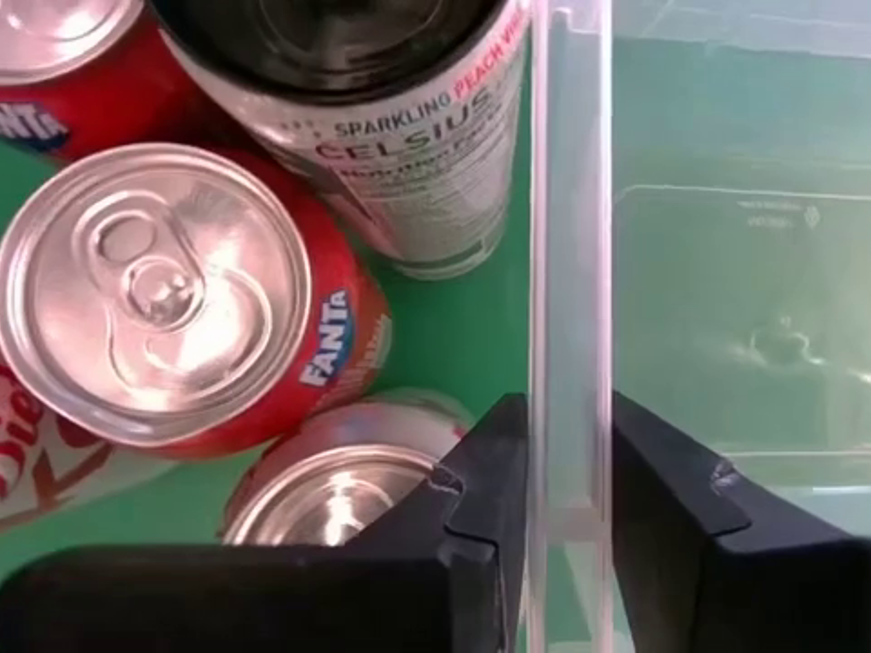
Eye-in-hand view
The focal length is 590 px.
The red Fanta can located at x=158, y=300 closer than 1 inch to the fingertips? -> No
